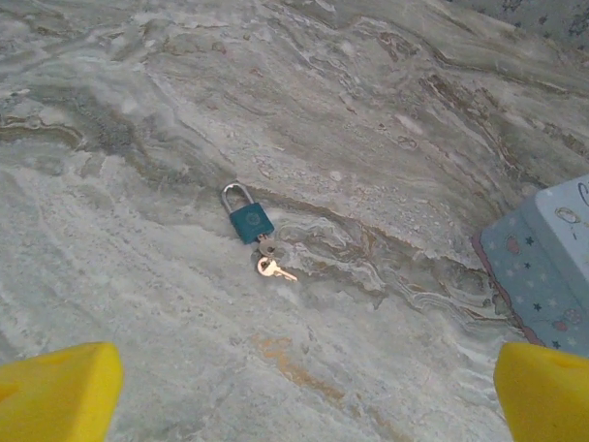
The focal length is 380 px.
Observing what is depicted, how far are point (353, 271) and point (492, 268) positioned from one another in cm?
12.9

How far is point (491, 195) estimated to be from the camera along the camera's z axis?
1.215 ft

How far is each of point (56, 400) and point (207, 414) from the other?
171mm

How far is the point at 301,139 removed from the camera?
33.7 centimetres

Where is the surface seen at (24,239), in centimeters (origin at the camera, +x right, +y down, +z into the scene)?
(-17.0, 1.2, 24.0)

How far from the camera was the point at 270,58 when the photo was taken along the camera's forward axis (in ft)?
1.22

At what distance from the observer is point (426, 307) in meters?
0.29

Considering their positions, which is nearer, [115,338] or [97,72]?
[115,338]

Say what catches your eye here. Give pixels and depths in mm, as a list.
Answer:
- small teal padlock (249, 221): 276 mm
- pale blue rectangular tin (561, 269): 264 mm
- marbled stone tabletop (394, 114): 384 mm

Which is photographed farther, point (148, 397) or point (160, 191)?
point (160, 191)

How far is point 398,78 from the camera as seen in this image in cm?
41.2

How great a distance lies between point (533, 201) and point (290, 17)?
304mm

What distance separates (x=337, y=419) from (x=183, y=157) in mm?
217

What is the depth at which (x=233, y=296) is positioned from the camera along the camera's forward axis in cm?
25.9

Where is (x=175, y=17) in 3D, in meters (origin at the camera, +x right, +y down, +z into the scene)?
(-0.113, -0.194, 0.362)

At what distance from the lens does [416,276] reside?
305 mm

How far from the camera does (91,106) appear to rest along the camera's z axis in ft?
0.97

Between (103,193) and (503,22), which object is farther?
(503,22)
